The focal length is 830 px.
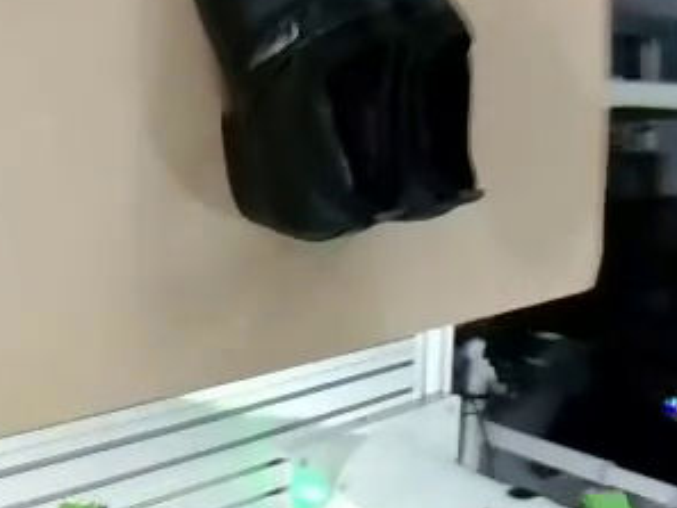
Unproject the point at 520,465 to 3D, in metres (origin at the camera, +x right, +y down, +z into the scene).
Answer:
(0.503, 0.582, 2.188)

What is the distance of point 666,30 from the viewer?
2.11m

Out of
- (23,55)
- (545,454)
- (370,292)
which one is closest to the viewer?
(23,55)

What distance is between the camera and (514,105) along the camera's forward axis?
2.235 feet

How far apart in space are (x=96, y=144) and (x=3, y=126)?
55 mm

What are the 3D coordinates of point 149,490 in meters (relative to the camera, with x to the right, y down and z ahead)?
(-0.155, 0.192, 0.643)

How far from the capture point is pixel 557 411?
2462mm

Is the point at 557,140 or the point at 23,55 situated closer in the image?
the point at 23,55

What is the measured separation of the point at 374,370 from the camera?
2.650ft

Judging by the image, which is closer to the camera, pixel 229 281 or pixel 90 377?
pixel 90 377

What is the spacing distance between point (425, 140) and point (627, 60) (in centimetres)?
189.5

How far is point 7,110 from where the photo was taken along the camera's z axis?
1.296 ft

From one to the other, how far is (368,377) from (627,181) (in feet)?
6.42

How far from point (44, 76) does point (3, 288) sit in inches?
4.41

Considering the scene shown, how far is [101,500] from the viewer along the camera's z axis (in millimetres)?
613

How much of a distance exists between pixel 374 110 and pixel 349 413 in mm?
406

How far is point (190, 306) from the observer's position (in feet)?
1.60

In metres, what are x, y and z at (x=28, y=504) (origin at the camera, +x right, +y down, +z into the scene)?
(-0.234, 0.186, 0.571)

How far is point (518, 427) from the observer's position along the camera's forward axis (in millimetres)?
2285

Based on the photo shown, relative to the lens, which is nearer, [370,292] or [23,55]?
[23,55]

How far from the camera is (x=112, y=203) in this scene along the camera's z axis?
1.458 ft

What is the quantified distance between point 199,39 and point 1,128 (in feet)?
0.43

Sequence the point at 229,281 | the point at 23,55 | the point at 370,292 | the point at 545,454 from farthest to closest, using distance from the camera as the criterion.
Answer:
the point at 545,454, the point at 370,292, the point at 229,281, the point at 23,55
